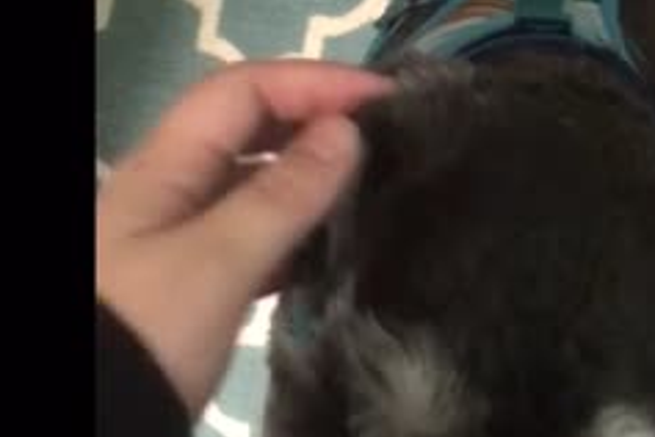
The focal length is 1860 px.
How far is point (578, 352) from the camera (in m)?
0.808
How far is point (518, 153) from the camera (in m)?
0.851
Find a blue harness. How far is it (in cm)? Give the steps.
Location: (520, 20)
Endpoints: (393, 1), (639, 53)
Span in the image = √((639 - 393)² + (53 - 1)²) = 251 px
Physical span ≈ 14.0 cm
Distance = focal length × physical span / span in the image = 1860 × 14.0 / 251 = 103.7 cm
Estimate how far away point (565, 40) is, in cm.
99.7
